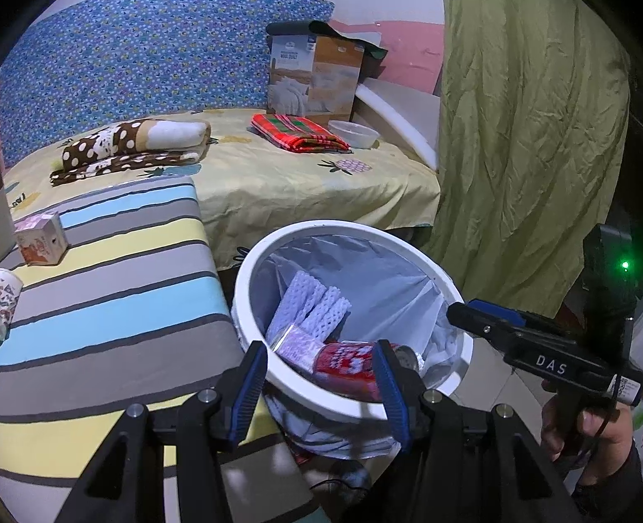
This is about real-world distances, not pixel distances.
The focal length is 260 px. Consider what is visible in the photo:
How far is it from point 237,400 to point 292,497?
0.097 meters

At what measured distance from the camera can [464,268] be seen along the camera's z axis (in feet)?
2.817

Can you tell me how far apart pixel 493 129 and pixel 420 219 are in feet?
1.488

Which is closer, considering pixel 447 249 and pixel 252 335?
pixel 252 335

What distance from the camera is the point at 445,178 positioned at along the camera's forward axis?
82.5cm

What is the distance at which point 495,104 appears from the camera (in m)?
0.615

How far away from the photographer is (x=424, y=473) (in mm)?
43

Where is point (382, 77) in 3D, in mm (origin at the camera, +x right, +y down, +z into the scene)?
(323, -986, 1078)

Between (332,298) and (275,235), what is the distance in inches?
4.50

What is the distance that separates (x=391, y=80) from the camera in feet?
3.409

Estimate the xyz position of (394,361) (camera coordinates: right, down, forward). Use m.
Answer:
(0.030, 0.040, 0.096)

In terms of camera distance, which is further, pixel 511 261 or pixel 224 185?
pixel 511 261

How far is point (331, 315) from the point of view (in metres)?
0.320

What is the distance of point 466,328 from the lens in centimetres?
16.4

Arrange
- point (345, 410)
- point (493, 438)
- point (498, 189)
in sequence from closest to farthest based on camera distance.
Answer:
point (493, 438) < point (345, 410) < point (498, 189)

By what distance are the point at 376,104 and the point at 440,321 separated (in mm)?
1164

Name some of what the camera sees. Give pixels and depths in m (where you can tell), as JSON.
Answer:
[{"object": "purple-white packet", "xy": [297, 348], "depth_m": 0.221}, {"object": "small pink-white carton", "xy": [42, 239]}, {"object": "tipped patterned paper cup", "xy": [2, 300]}, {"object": "white bin", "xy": [243, 285], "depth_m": 0.212}]

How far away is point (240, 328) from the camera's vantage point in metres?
0.185
